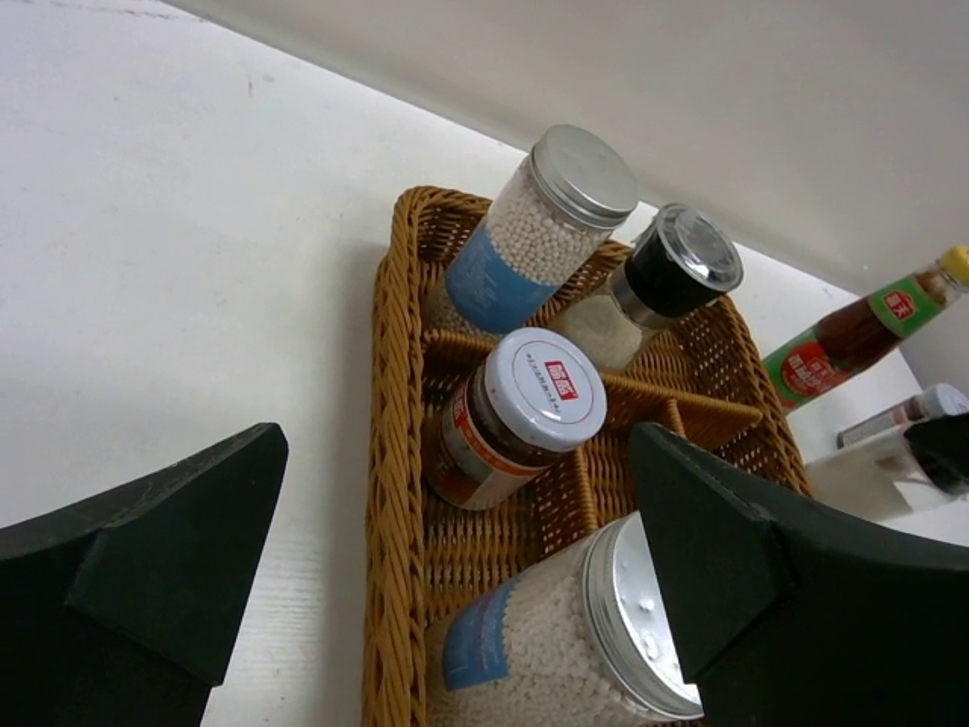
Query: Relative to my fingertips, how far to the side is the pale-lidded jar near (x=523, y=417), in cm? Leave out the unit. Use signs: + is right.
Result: +2.6
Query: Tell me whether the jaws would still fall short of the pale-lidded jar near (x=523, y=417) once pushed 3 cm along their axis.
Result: Yes.
